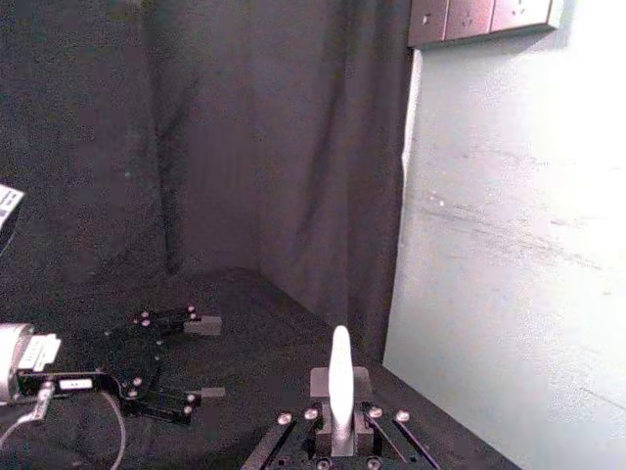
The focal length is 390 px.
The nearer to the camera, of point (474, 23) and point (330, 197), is point (474, 23).
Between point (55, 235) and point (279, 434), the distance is 69 cm.
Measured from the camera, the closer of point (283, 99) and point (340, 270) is point (283, 99).
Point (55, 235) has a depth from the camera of 65 cm.
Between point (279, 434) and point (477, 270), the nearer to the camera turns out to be point (279, 434).
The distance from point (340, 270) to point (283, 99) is 40 cm.
